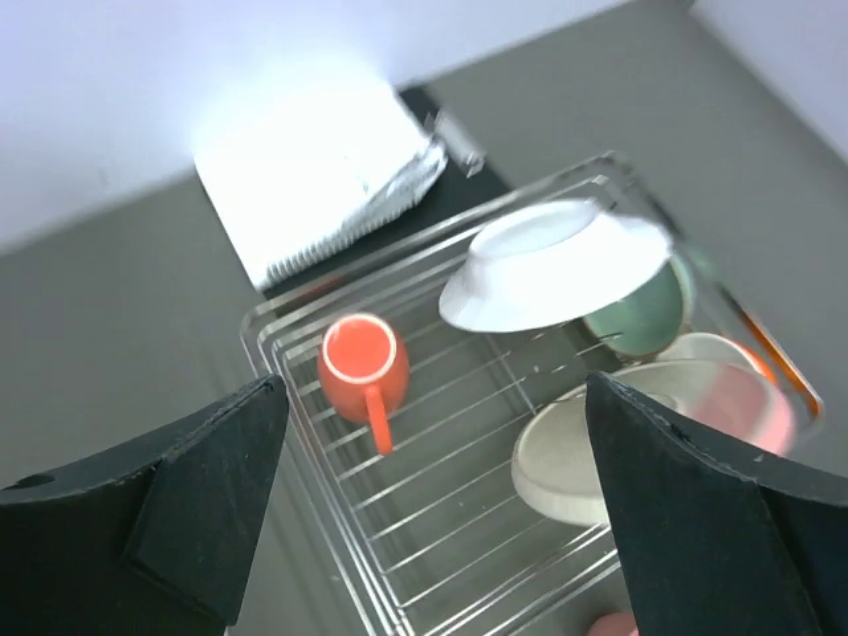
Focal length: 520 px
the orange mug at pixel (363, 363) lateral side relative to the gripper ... Left
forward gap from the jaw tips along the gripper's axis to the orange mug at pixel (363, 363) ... 15.1 centimeters
